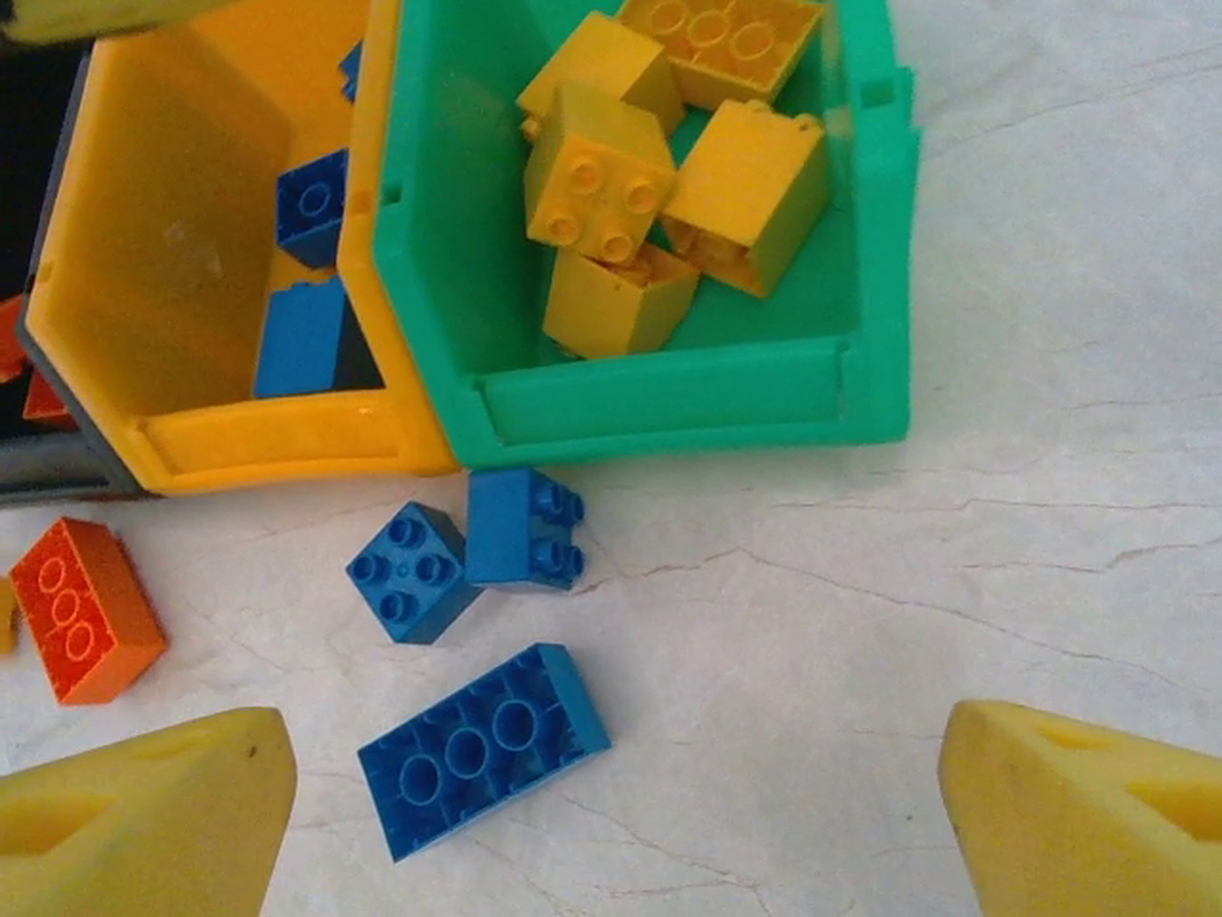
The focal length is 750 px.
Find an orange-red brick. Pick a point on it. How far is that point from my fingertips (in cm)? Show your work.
Where the fingertips would meet: at (614, 744), depth ≈ 9.3 cm
Orange-red brick: at (83, 604), depth ≈ 26.9 cm
Ahead = object depth − fingertip depth = 26.9 − 9.3 = 17.6 cm
Right of the fingertips ≈ -18.9 cm
Down from the fingertips ≈ 1.7 cm
Distance = √(ahead² + right² + down²) = √(17.6² + (-18.9)² + 1.7²) = 25.9 cm
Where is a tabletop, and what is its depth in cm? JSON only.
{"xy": [1070, 480], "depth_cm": 18.8}
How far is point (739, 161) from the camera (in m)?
0.20
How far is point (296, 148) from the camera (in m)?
0.31
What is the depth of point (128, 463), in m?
0.24
